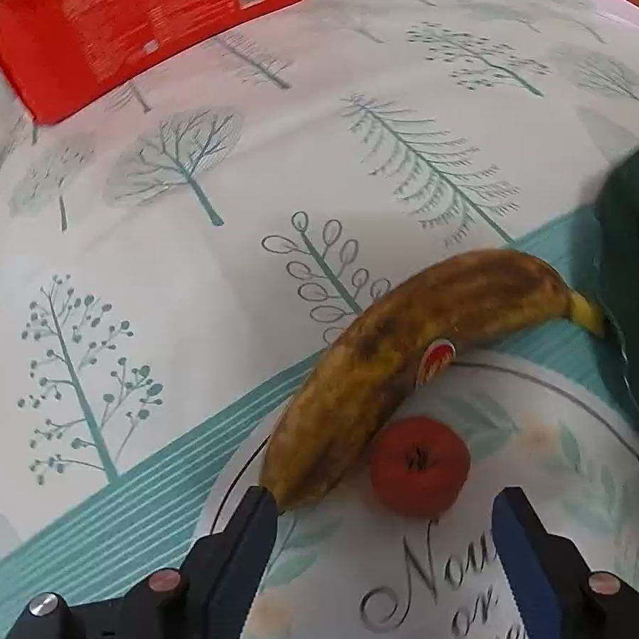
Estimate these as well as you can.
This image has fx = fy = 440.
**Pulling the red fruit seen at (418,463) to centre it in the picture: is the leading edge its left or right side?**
left

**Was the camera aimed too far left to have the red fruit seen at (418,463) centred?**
yes

